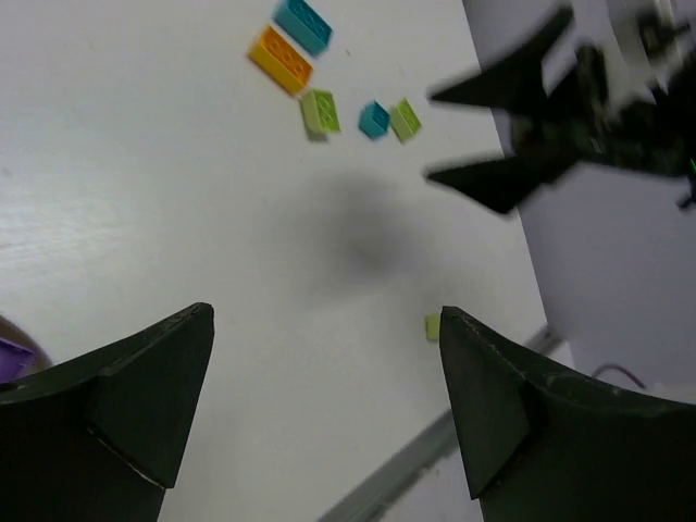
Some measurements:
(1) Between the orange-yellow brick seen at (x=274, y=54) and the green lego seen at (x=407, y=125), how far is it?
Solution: 210 mm
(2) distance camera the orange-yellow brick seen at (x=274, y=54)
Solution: 428 mm
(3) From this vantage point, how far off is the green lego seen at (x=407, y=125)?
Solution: 567 mm
